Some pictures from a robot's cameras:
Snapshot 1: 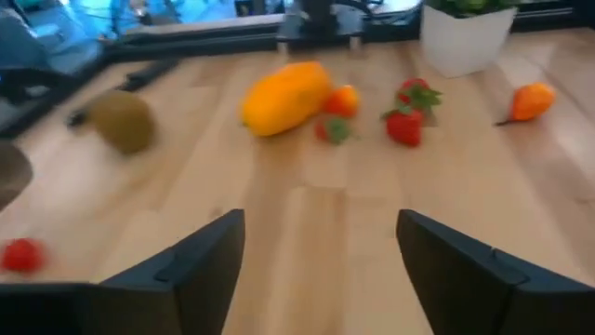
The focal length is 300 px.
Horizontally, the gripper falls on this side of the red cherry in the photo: right
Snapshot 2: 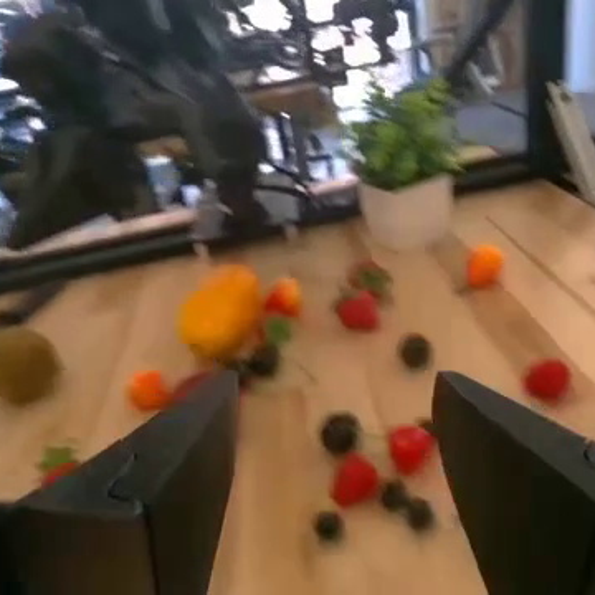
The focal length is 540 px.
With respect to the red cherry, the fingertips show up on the left side of the frame.
